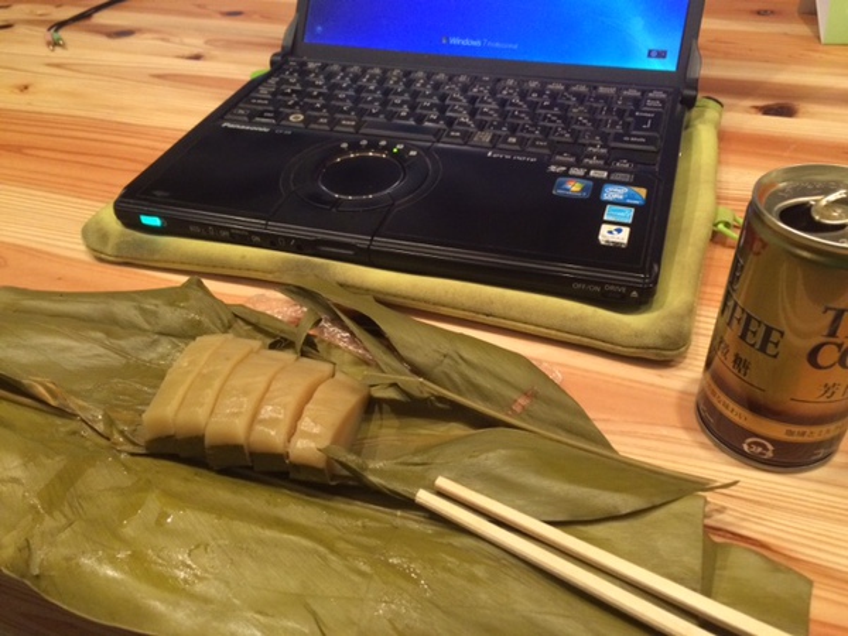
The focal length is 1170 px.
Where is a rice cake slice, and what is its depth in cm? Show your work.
Location: (175, 392)
Edge pixels: (147, 448), (209, 334)
Apparent size = sqrt((209 - 147)^2 + (448 - 334)^2) = 130 px
True size ≈ 5.8 cm
Depth = focal length * true size / apparent size = 1170 * 5.8 / 130 = 52.2 cm
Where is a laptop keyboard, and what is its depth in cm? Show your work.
Location: (467, 109)
Edge pixels: (242, 101), (662, 130)
Apparent size = sqrt((662 - 242)^2 + (130 - 101)^2) = 421 px
True size ≈ 25.3 cm
Depth = focal length * true size / apparent size = 1170 * 25.3 / 421 = 70.3 cm
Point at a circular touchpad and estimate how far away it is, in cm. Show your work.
Location: (361, 175)
Edge pixels: (320, 178), (403, 171)
Apparent size = sqrt((403 - 320)^2 + (178 - 171)^2) = 83 px
True size ≈ 4.7 cm
Depth = focal length * true size / apparent size = 1170 * 4.7 / 83 = 66.3 cm
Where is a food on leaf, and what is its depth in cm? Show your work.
Location: (208, 395)
Edge pixels: (180, 454), (238, 338)
Apparent size = sqrt((238 - 180)^2 + (454 - 338)^2) = 130 px
True size ≈ 5.8 cm
Depth = focal length * true size / apparent size = 1170 * 5.8 / 130 = 52.2 cm
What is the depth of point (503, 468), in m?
0.509
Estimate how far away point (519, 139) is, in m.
0.674
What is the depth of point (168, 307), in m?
0.594
